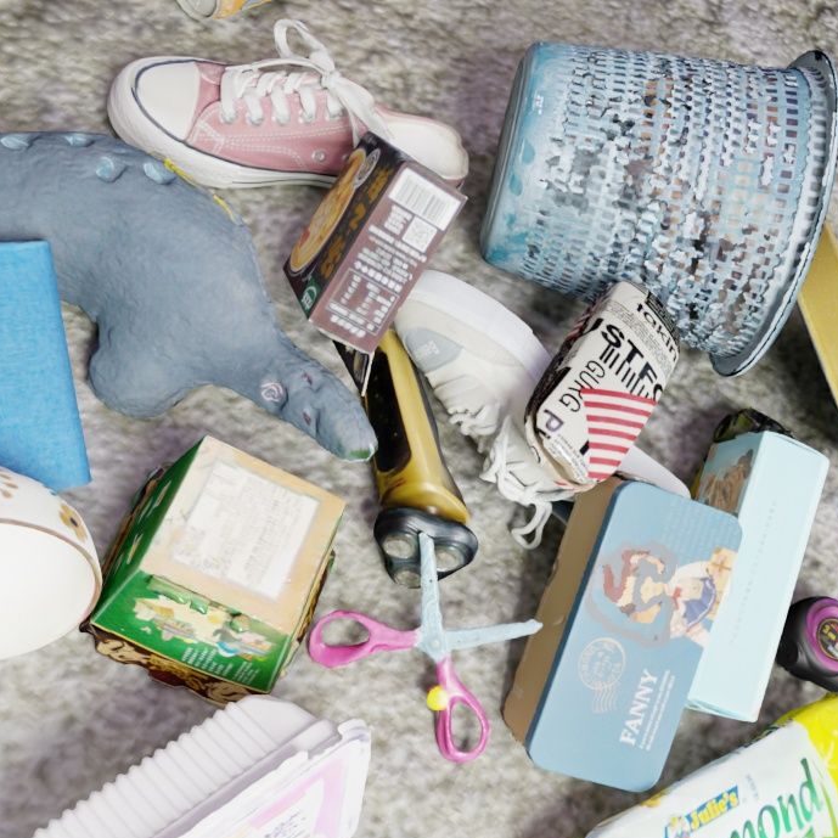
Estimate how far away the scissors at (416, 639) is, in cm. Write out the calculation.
Edge pixels: (319, 619), (487, 743)
Actual size across the line of sight ≈ 11.8 cm
Size in pixels = √((487 - 319)² + (743 - 619)²) = 209 px
Focal length ≈ 1120 px
Depth = focal length · actual size / size in pixels = 1120 · 11.8 / 209 = 63.2 cm
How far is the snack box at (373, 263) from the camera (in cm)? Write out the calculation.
Edge pixels: (368, 132), (362, 394)
Actual size across the line of sight ≈ 15.2 cm
Size in pixels = √((368 - 362)² + (394 - 132)²) = 262 px
Depth = focal length · actual size / size in pixels = 1120 · 15.2 / 262 = 65.0 cm
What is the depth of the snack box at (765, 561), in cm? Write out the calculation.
Edge pixels: (775, 432), (698, 711)
Actual size across the line of sight ≈ 18.1 cm
Size in pixels = √((775 - 698)² + (711 - 432)²) = 289 px
Depth = focal length · actual size / size in pixels = 1120 · 18.1 / 289 = 70.1 cm
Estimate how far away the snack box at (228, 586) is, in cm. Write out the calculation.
Edge pixels: (266, 463), (165, 683)
Actual size across the line of sight ≈ 12.5 cm
Size in pixels = √((266 - 165)² + (683 - 463)²) = 242 px
Depth = focal length · actual size / size in pixels = 1120 · 12.5 / 242 = 57.9 cm
